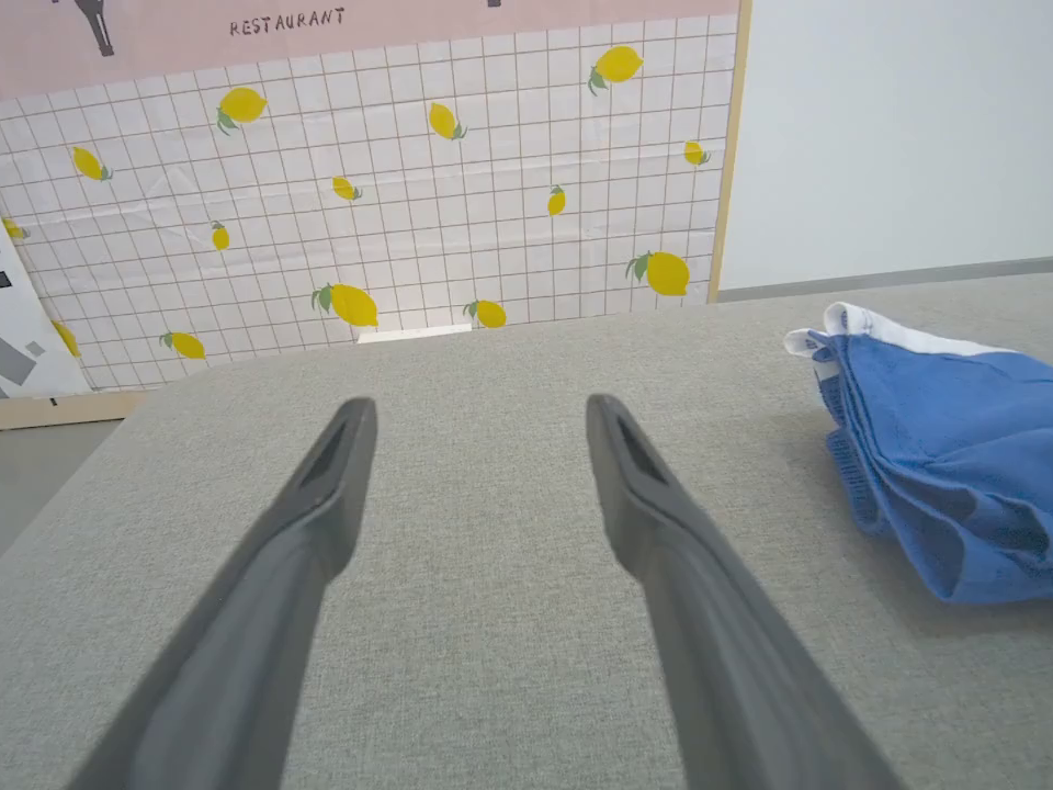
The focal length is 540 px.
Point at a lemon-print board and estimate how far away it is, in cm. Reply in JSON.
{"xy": [298, 188], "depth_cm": 90.9}
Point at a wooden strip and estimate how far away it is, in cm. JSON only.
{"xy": [722, 221], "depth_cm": 94.9}
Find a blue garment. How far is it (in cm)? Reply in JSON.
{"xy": [1000, 462], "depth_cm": 21.7}
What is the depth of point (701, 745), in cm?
6.4
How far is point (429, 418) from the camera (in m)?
0.38
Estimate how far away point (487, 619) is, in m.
0.24
